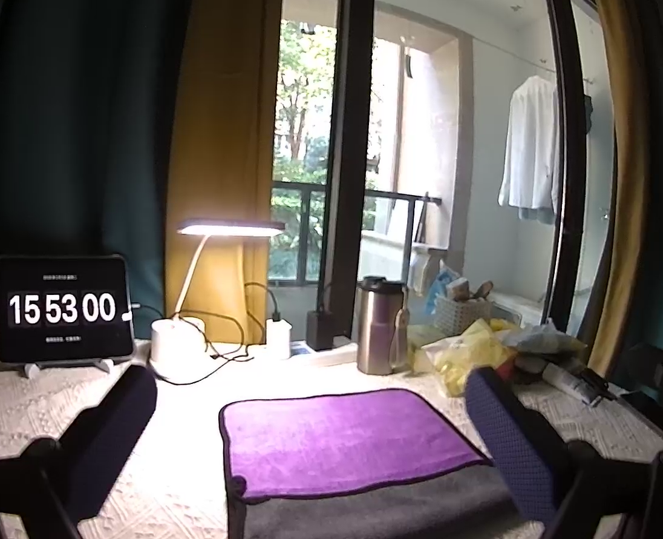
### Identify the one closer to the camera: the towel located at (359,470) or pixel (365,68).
The closer one is the towel located at (359,470).

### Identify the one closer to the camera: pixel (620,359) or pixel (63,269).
The closer one is pixel (63,269).

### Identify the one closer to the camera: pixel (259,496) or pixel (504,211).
The closer one is pixel (259,496).

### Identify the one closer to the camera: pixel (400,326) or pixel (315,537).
The closer one is pixel (315,537).

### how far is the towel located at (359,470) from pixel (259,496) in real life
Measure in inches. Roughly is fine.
Just about 5 in.

